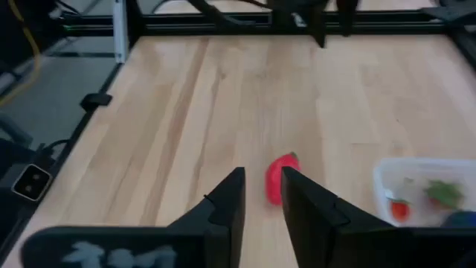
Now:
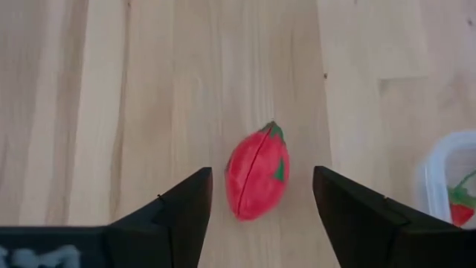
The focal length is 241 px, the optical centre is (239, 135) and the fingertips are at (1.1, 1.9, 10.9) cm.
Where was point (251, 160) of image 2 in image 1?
[278, 170]
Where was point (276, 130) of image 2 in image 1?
[293, 155]
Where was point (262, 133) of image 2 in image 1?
[285, 156]
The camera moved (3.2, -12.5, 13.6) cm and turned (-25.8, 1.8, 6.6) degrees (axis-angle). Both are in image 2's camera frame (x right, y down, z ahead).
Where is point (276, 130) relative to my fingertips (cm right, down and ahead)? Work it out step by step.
Same point in image 1: (293, 155)
Lens distortion: small
Without the rotation = (293, 155) rotated by (25.8, -1.8, -6.6) degrees = (284, 36)
Parallax in y = 36 - 130 = -94 px
Pixels from centre = 36 - 135 = -99 px
Depth = (focal length · move down - pixels from centre · move ahead) / parallax = (241 · (-12.5) - (-99) · 13.6) / (-94) = (-3012.5 - (-1346.4)) / (-94) = -1666.1 / (-94) = 17.7 cm
Right of the camera = (x - centre x) · depth / focal length = (276 - 239) · 17.7 / 241 = 2.7 cm
Down from the camera = (y - centre y) · depth / focal length = (130 - 135) · 17.7 / 241 = -0.4 cm
Offset = (right, down, depth) - fingertips = (2.7, -0.4, 17.7) - (1.1, 1.9, 10.9) = (1.6, -2.3, 6.8) cm
Between the fingers? no
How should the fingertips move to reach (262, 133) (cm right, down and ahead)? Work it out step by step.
Same point in image 1: (285, 156)
Lens distortion: small
Without the rotation = (285, 156) rotated by (25.8, -1.8, -6.6) degrees = (276, 38)
Parallax in y = 38 - 133 = -95 px
Pixels from centre = 38 - 135 = -97 px
Depth = (focal length · move down - pixels from centre · move ahead) / parallax = (241 · (-12.5) - (-97) · 13.6) / (-95) = (-3012.5 - (-1319.2)) / (-95) = -1693.3 / (-95) = 17.8 cm
Right of the camera = (x - centre x) · depth / focal length = (262 - 239) · 17.8 / 241 = 1.7 cm
Down from the camera = (y - centre y) · depth / focal length = (133 - 135) · 17.8 / 241 = -0.1 cm
Offset = (right, down, depth) - fingertips = (1.7, -0.1, 17.8) - (1.1, 1.9, 10.9) = (0.6, -2.0, 6.9) cm
Between the fingers? no
